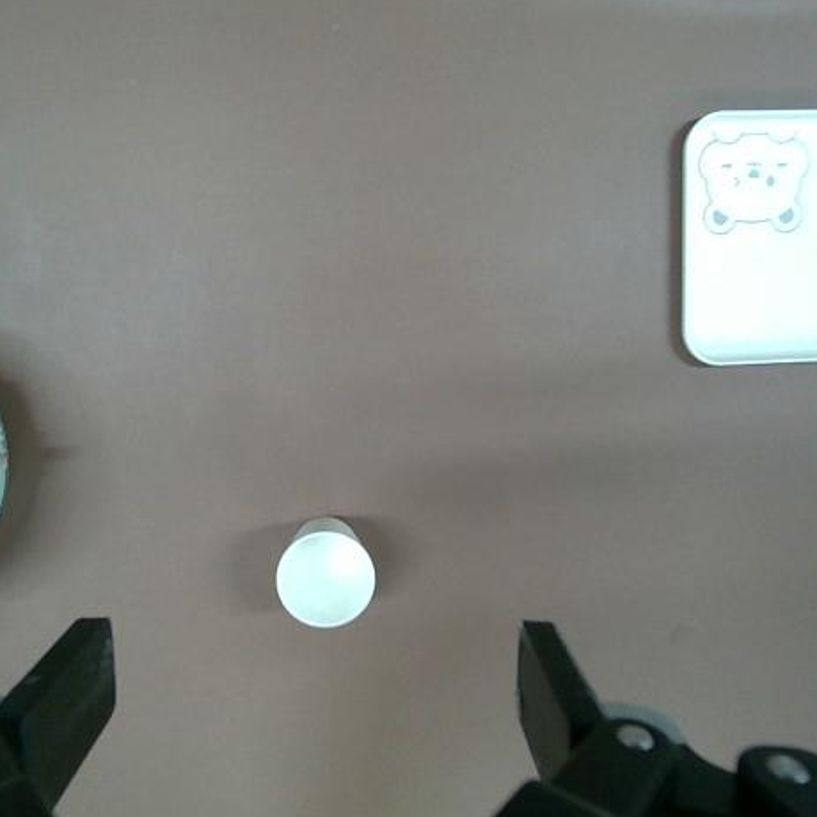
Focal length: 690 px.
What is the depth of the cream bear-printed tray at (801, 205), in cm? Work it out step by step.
Physical span ≈ 22.0 cm
Edges: (801, 112), (801, 359)
Apparent span = 359 − 112 = 247 px
Depth = focal length × physical span / apparent span = 690 × 22.0 / 247 = 61.5 cm
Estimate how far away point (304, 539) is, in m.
0.530
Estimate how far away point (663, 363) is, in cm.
62.3
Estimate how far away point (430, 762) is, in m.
0.644
